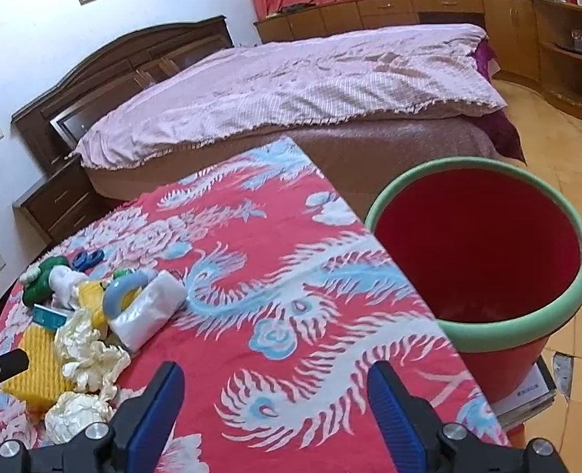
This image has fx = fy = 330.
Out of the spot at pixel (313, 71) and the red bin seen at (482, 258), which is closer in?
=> the red bin seen at (482, 258)
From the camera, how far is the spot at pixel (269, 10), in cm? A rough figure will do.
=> 292 centimeters
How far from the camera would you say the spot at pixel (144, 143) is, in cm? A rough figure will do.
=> 123 centimeters
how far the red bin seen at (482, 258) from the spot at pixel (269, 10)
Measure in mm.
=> 3553 millimeters
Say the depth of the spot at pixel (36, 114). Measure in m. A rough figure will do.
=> 1.51 meters
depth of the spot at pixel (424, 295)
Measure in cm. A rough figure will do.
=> 45 centimeters
